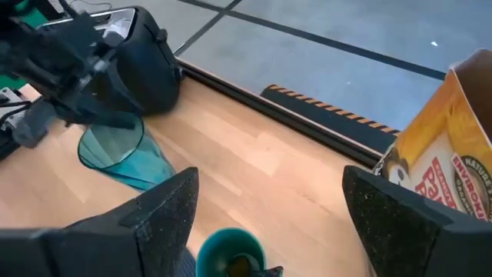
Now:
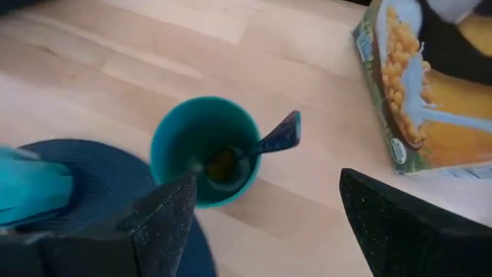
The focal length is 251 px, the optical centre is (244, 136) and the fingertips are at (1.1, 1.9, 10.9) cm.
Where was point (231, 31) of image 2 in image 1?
[268, 165]
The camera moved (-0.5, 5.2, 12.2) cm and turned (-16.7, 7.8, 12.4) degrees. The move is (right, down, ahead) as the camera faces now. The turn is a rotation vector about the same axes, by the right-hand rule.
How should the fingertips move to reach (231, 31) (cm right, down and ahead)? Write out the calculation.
Match in image 1: (268, 165)
Lens distortion: small
With the camera's turn undone = (268, 165) rotated by (16.7, -7.8, -12.4) degrees = (232, 90)
Disparity in y = 90 - 31 = 59 px
Pixels from centre = 90 - 136 = -46 px
Depth = (focal length × move down - pixels from centre × move ahead) / disparity = (251 × 5.2 - (-46) × 12.2) / 59 = (1305.2 - (-561.2)) / 59 = 1866.4 / 59 = 31.6 cm
Right of the camera ≈ -1.7 cm
Down from the camera ≈ -13.4 cm
Offset = (right, down, depth) - fingertips = (-1.7, -13.4, 31.6) - (1.1, 1.9, 10.9) = (-2.8, -15.3, 20.7) cm
Between the fingers? no
